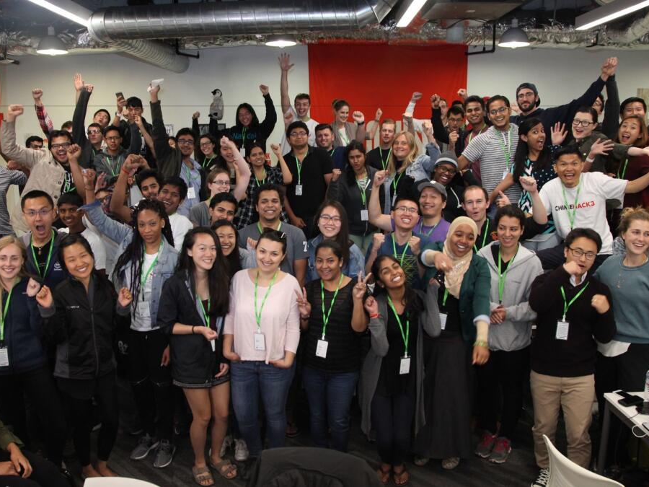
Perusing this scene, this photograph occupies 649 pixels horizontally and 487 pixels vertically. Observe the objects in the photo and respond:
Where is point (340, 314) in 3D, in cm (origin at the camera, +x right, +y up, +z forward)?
(8, -39, 291)

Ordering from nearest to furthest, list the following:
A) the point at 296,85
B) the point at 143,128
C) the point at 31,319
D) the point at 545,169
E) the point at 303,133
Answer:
the point at 31,319, the point at 545,169, the point at 303,133, the point at 143,128, the point at 296,85

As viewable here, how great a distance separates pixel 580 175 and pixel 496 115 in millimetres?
997

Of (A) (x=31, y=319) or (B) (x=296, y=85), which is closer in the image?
(A) (x=31, y=319)

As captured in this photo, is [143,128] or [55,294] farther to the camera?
[143,128]

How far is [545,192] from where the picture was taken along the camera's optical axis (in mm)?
3744

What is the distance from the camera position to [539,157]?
13.4 feet

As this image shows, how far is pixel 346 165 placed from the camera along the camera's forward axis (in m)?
4.64

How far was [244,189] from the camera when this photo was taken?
4.32 metres

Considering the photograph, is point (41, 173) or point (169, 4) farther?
point (169, 4)

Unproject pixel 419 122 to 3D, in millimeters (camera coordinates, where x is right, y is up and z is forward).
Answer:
(1134, 1451, 6338)

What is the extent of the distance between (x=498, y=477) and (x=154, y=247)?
8.30 feet

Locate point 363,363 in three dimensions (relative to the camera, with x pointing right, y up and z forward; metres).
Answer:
(0.23, -0.70, 3.08)

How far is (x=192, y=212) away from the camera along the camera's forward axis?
13.1ft

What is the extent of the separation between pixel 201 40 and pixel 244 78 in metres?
1.22

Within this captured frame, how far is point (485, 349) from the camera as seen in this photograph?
115 inches

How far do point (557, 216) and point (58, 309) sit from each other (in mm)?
3227

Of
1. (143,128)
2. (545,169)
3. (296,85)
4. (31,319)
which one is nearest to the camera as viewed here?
(31,319)

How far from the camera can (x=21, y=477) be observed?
8.25 ft

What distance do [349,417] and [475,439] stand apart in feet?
3.60

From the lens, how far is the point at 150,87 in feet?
16.3

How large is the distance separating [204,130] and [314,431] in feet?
20.8

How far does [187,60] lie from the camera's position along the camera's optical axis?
8.48 metres
